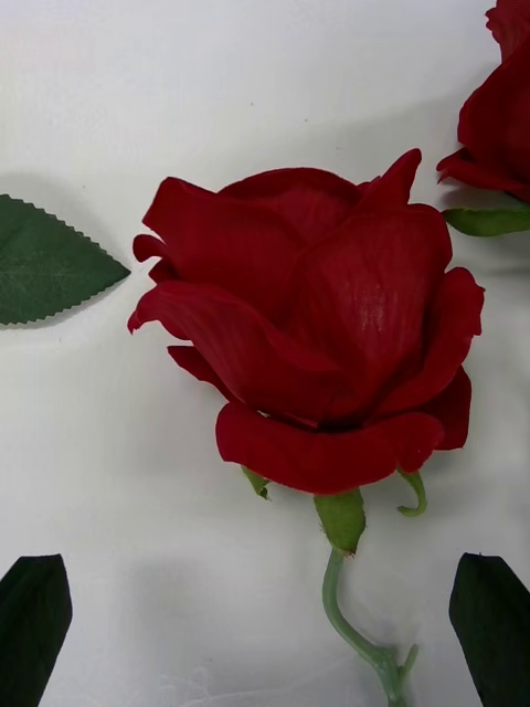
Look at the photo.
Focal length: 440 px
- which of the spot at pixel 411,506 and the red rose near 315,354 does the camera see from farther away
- The spot at pixel 411,506 is farther.
